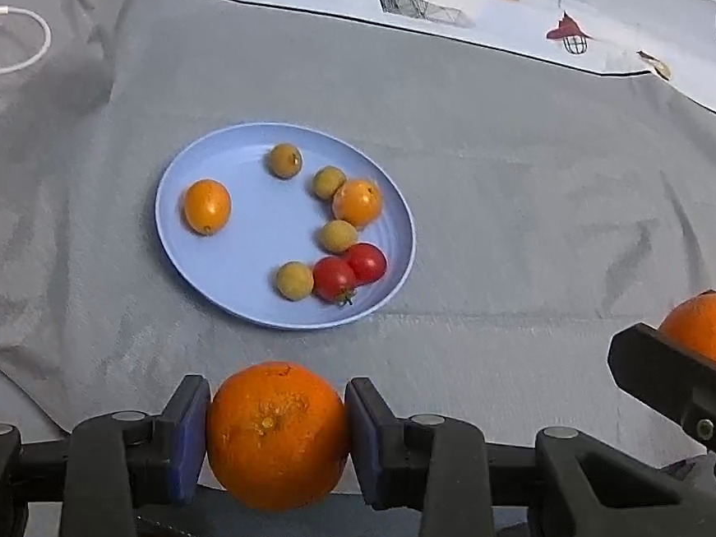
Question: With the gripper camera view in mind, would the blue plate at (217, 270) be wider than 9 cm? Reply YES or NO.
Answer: YES

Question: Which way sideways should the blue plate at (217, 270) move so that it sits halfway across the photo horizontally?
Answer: right

